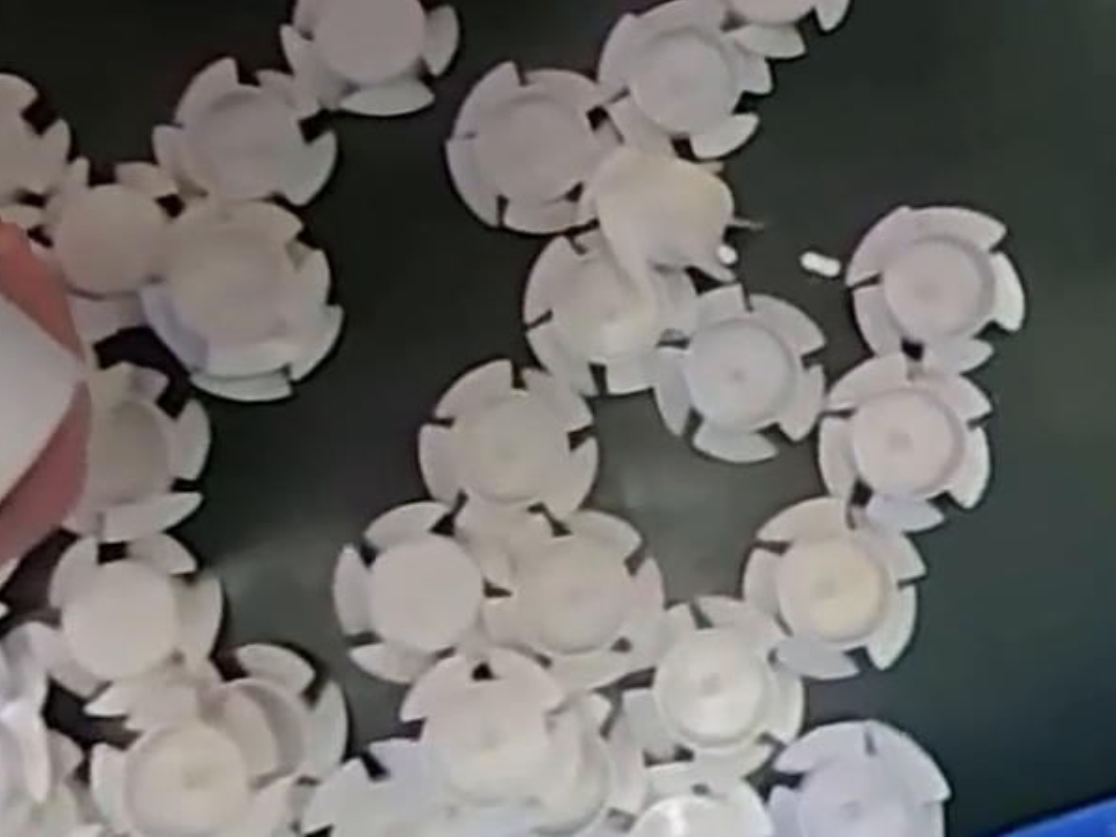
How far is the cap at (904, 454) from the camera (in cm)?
35.9
